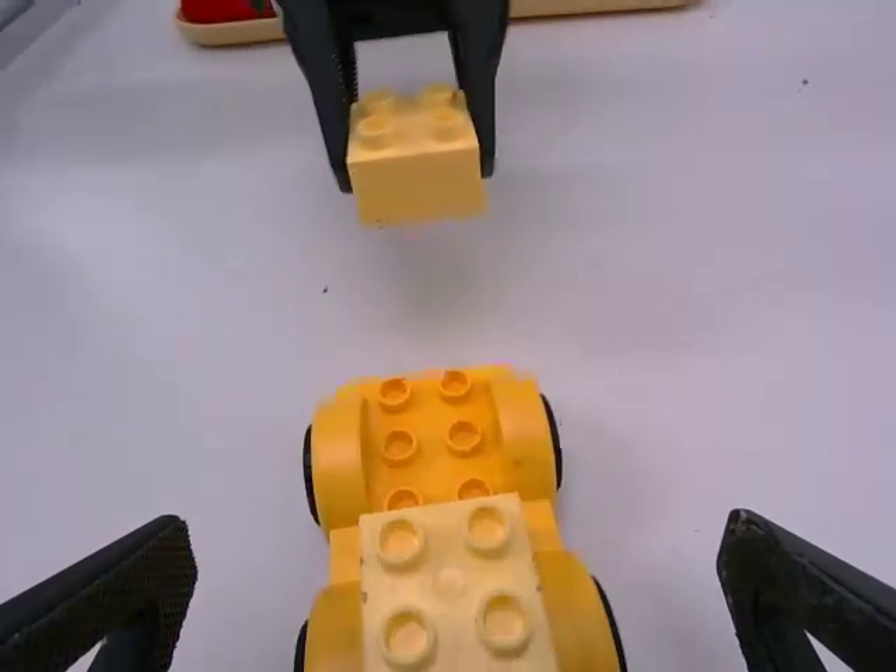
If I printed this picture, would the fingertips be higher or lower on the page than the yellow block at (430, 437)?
lower
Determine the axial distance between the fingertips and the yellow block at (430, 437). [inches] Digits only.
1.7
